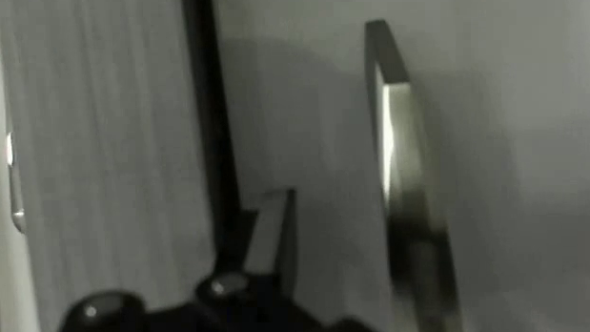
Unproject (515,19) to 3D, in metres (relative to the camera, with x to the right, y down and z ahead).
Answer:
(0.056, -0.037, 0.172)

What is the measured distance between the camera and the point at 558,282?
0.175 metres

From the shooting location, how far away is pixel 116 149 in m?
0.144

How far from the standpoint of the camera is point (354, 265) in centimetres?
17.6

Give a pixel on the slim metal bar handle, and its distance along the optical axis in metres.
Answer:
(407, 164), 0.144 metres

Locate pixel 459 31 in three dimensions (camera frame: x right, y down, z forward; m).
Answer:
(0.042, -0.034, 0.173)

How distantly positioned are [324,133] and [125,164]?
5.2 cm

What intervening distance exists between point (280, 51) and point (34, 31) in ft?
0.188

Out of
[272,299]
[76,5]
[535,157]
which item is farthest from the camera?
[535,157]

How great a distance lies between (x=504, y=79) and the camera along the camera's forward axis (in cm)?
17.3

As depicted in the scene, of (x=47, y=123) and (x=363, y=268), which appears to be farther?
(x=363, y=268)

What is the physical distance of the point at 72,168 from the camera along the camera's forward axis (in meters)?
0.144

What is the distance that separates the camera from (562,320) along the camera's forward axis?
0.574 feet

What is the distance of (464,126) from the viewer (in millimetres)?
175

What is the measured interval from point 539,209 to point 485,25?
0.049 m

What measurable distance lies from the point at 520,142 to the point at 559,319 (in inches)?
1.81

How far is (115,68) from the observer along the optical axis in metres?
0.142

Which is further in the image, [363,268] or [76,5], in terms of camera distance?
[363,268]

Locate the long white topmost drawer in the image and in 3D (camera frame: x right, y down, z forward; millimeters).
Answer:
(577,8), at (71, -40, 170)
